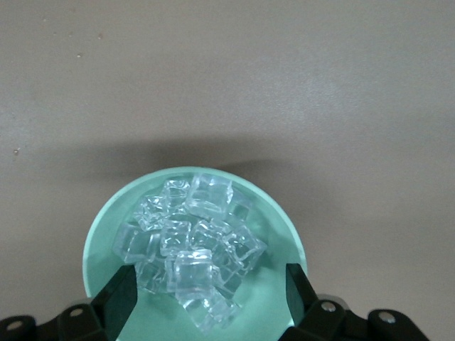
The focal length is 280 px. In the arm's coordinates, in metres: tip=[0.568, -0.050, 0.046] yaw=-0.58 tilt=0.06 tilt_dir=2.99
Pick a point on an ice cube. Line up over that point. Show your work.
Ice cube: pixel (209, 197)
Going straight down, the gripper lands at: (214, 255)
Error right in the picture ≈ -0.002 m
Error up in the picture ≈ 0.042 m
Picture right, in the arm's axes = (cos(yaw), sin(yaw)) = (cos(-0.58), sin(-0.58)) = (0.836, -0.548)
Picture up, in the arm's axes = (-sin(yaw), cos(yaw)) = (0.548, 0.836)
Move = error right · picture right + error up · picture up = -0.002 · (0.836, -0.548) + 0.042 · (0.548, 0.836) = (0.021, 0.036) m
Goal = tip + move = (0.568, -0.050) + (0.021, 0.036) = (0.589, -0.014) m
Length of the move = √(0.021² + 0.036²) = 0.042 m
Lined up before moving (within 0.02 m)? 0.042 ≥ 0.02, so no
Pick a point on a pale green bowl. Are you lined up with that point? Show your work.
Pale green bowl: pixel (157, 319)
Going straight down, the gripper lands at: (214, 255)
Error right in the picture ≈ -0.041 m
Error up in the picture ≈ -0.048 m
Picture right, in the arm's axes = (cos(yaw), sin(yaw)) = (cos(-0.58), sin(-0.58)) = (0.836, -0.548)
Picture up, in the arm's axes = (-sin(yaw), cos(yaw)) = (0.548, 0.836)
Move = error right · picture right + error up · picture up = -0.041 · (0.836, -0.548) + (-0.048) · (0.548, 0.836) = (-0.061, -0.018) m
Goal = tip + move = (0.568, -0.050) + (-0.061, -0.018) = (0.507, -0.068) m
Length of the move = √((-0.061)² + (-0.018)²) = 0.064 m
Lined up (within 0.02 m)? 0.064 ≥ 0.02, so no
